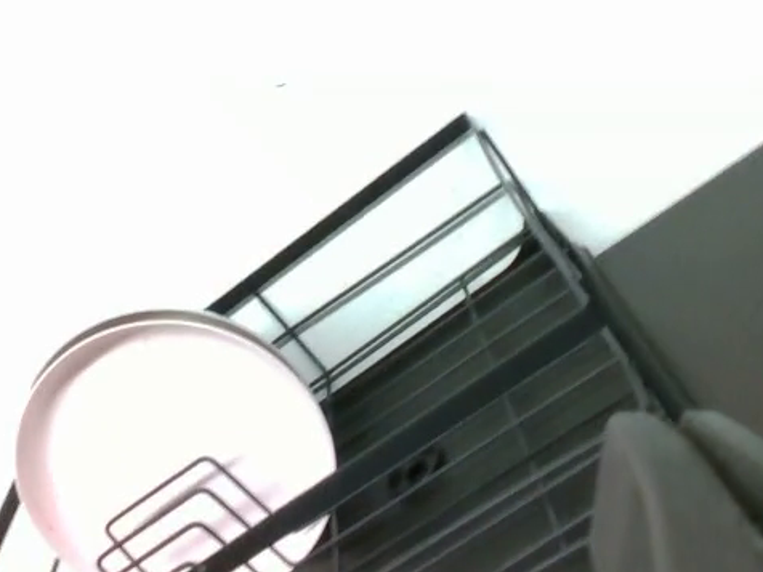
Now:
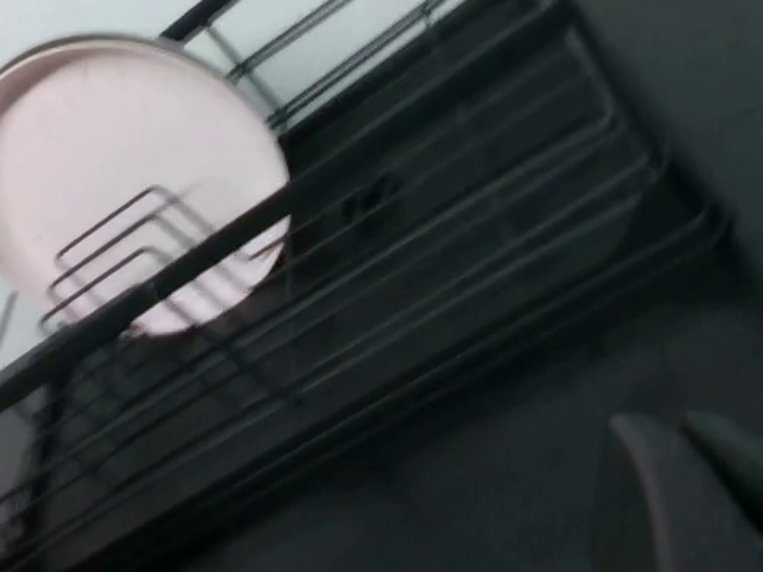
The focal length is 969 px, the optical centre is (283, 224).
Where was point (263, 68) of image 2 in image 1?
[310, 333]
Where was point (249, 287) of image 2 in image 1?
[293, 563]
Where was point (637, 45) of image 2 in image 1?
[666, 328]
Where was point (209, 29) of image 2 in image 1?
[258, 297]
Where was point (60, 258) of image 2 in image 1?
[109, 528]
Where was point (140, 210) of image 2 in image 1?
[191, 481]
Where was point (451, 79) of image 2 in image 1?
[489, 375]
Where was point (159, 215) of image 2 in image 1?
[211, 488]
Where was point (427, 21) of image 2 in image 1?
[465, 291]
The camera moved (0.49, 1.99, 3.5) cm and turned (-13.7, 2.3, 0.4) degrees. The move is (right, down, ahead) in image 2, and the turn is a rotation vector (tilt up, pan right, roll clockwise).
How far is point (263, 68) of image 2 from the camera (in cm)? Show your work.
In image 1: (310, 333)
Lens distortion: small
With the camera's turn undone = (310, 333) rotated by (13.7, -2.3, -0.4) degrees = (271, 100)
Parallax in y = 100 − 68 = 32 px
Pixels from centre = 100 − 224 = -124 px
Depth = (focal length × move down − pixels from centre × move ahead) ÷ parallax = (969 × 1.99 − (-124) × 3.5) ÷ 32 = (1928.31 − (-434)) ÷ 32 = 2362.31 ÷ 32 = 73.8 cm
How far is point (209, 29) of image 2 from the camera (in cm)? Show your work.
In image 1: (258, 297)
Lens distortion: small
With the camera's turn undone = (258, 297) rotated by (13.7, -2.3, -0.4) degrees = (218, 64)
Parallax in y = 64 − 29 = 35 px
Pixels from centre = 64 − 224 = -160 px
Depth = (focal length × move down − pixels from centre × move ahead) ÷ parallax = (969 × 1.99 − (-160) × 3.5) ÷ 35 = (1928.31 − (-560)) ÷ 35 = 2488.31 ÷ 35 = 71.1 cm
